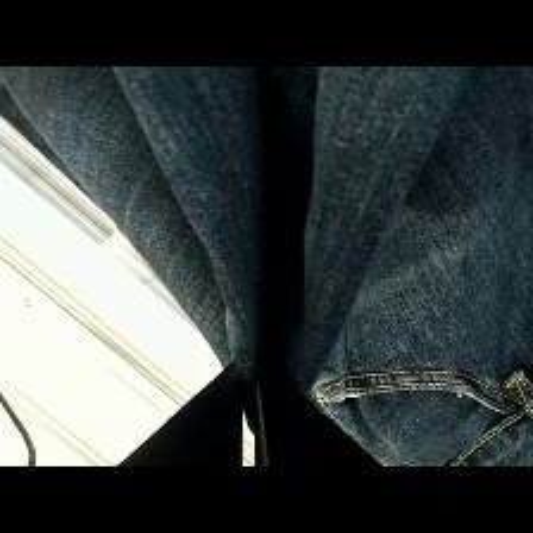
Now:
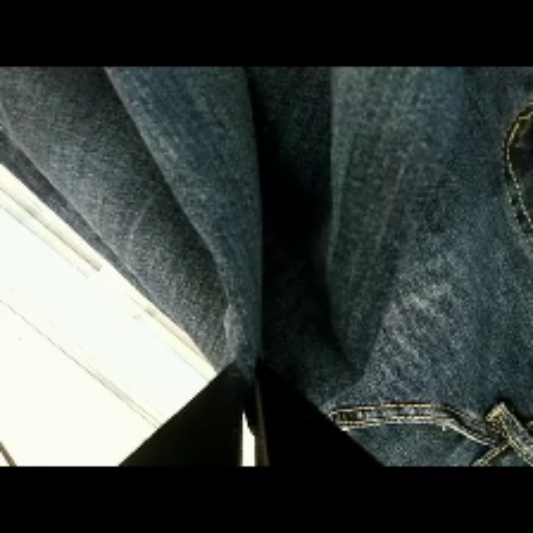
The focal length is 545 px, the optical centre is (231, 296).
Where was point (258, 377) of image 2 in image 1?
on the gripper
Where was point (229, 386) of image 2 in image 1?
on the gripper
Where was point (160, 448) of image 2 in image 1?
on the gripper
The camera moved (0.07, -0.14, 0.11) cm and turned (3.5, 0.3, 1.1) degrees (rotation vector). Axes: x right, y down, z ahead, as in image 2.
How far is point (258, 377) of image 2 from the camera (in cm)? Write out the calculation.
Same point in image 1: it moves with the camera, so can't triangulate
Depth by eye ≈ 14.6 cm
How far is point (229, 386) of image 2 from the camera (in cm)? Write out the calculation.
Same point in image 1: it moves with the camera, so can't triangulate
Depth by eye ≈ 13.8 cm
